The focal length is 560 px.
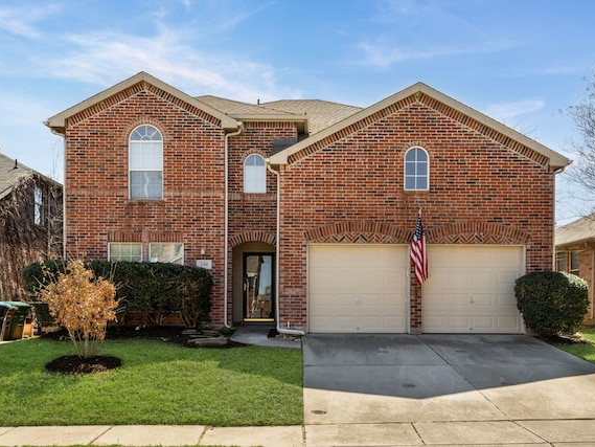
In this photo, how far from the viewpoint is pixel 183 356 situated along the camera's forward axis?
10.5 metres

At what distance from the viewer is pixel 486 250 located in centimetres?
1364

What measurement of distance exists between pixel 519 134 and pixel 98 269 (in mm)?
10627

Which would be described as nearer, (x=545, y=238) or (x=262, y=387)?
(x=262, y=387)

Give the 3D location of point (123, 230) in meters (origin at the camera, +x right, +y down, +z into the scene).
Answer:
(-4.52, 0.19, 14.61)

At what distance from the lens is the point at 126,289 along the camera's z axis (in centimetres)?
1343

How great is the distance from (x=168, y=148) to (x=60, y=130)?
2.92 m

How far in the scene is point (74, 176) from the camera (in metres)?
14.6

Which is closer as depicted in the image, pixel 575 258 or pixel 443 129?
pixel 443 129

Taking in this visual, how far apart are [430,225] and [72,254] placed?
9.13 meters

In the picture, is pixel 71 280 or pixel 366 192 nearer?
pixel 71 280

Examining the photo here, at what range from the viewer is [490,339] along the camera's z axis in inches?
510

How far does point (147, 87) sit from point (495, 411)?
11.4 metres

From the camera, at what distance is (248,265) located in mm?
16207

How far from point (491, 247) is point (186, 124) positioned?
8.34 metres

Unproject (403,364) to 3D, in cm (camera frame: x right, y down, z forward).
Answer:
(195, 261, 1037)

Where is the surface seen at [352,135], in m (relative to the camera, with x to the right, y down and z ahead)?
(1.35, -2.15, 13.71)

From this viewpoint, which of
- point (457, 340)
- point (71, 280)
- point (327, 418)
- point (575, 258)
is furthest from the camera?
point (575, 258)

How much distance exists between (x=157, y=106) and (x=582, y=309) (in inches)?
450

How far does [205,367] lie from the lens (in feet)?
31.6

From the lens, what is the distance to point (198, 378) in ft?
29.4

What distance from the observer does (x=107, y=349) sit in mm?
11151

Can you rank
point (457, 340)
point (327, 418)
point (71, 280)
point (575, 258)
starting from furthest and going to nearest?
point (575, 258)
point (457, 340)
point (71, 280)
point (327, 418)
